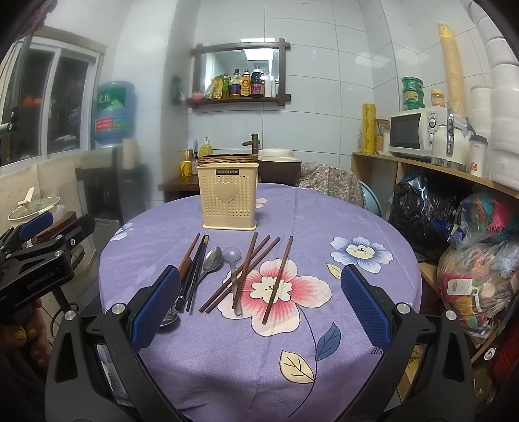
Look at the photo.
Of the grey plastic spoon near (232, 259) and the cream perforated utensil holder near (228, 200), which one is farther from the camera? The cream perforated utensil holder.
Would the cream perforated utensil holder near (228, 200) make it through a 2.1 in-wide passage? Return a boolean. False
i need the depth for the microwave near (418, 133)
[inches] Around 26.7 in.
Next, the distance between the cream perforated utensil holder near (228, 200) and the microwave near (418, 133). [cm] Around 92.9 cm.
